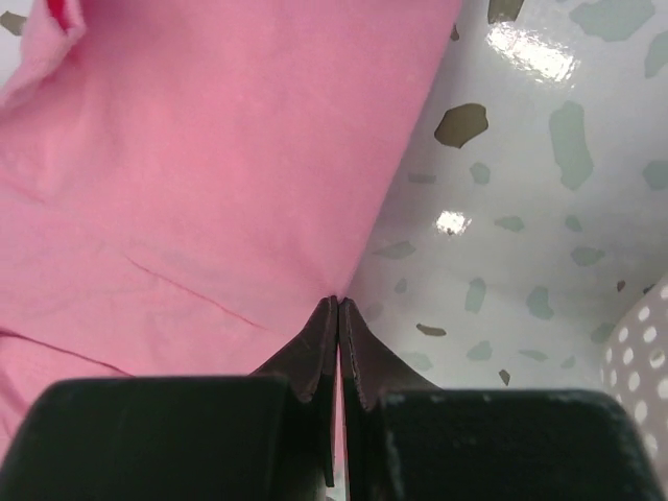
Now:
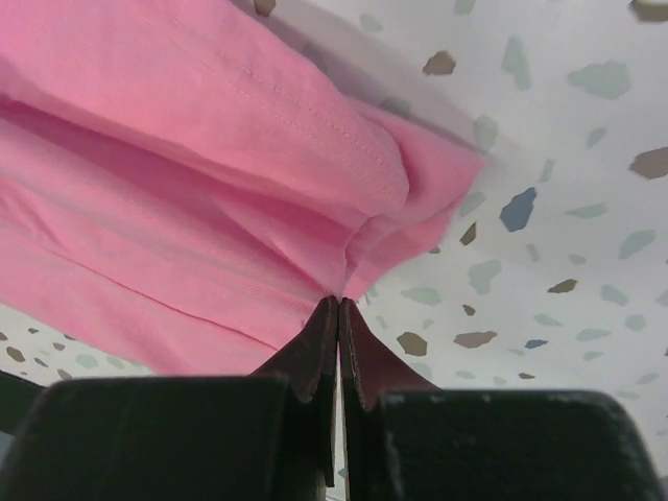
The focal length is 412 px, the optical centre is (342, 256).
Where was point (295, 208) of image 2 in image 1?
hidden
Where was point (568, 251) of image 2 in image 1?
hidden
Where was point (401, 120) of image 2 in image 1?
hidden
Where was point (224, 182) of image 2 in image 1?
hidden
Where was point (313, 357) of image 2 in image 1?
on the gripper
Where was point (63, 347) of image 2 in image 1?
hidden
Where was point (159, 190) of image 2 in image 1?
hidden
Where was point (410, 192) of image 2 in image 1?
hidden
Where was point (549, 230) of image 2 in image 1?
hidden
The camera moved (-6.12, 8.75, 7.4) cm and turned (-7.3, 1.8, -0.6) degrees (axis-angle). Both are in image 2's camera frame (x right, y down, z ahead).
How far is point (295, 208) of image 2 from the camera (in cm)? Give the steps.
Same point in image 1: hidden, so can't triangulate
Depth: about 18.8 cm
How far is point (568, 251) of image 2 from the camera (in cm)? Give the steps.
Same point in image 1: hidden, so can't triangulate
Depth: about 18.3 cm
